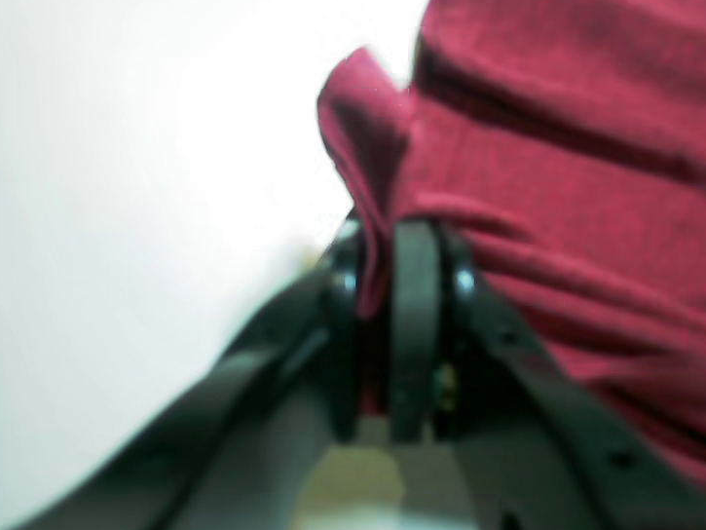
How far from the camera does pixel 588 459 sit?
0.193 ft

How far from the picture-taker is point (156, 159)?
21.3cm

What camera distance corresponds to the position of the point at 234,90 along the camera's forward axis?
22.3 cm

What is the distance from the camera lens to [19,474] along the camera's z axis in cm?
18.1

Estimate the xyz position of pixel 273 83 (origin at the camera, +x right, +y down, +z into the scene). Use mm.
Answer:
(-33, -75, 226)

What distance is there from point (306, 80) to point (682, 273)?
189 mm

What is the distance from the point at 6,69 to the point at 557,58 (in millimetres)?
230

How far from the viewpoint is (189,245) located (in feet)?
0.678

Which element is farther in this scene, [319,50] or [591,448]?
[319,50]

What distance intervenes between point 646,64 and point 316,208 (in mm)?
173

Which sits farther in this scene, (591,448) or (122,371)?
(122,371)

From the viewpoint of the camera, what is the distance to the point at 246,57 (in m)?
0.227

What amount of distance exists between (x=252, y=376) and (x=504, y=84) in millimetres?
197

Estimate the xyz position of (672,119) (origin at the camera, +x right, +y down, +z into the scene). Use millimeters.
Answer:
(153, -70, 247)

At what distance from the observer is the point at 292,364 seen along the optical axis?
0.264 feet

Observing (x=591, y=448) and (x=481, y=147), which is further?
(x=481, y=147)

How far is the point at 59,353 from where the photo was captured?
7.55 inches

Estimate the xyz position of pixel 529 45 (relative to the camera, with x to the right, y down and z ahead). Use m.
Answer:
(0.082, -0.101, 0.243)

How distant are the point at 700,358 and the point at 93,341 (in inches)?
8.87

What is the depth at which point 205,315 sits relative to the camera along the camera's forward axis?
201 millimetres

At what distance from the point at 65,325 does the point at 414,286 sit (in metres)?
0.149
